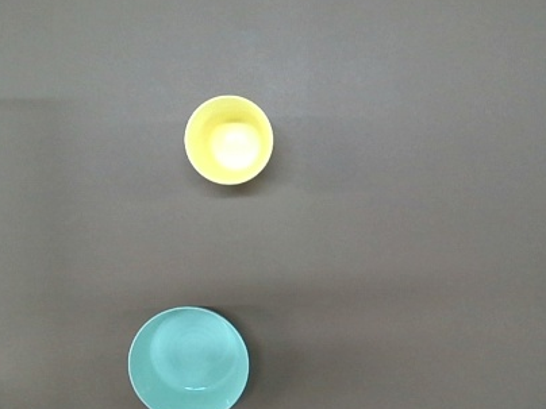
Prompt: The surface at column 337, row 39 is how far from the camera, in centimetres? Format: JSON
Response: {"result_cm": 53.7}

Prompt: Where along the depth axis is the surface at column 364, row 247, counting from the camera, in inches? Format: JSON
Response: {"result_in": 21.7}

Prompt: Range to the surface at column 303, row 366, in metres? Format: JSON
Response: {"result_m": 0.559}

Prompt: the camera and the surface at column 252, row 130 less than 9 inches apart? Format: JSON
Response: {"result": false}

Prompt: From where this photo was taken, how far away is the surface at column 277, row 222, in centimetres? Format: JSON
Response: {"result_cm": 54.8}

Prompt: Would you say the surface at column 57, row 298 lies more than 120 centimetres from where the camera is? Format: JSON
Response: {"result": false}

